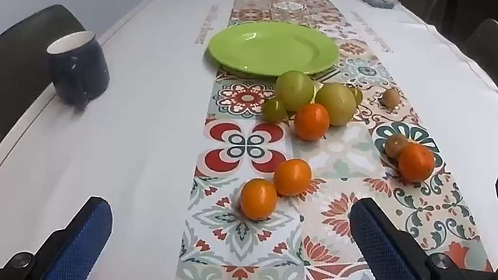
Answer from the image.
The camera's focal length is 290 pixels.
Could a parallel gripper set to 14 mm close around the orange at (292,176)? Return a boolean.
False
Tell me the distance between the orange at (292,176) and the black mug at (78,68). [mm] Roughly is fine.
302 mm.
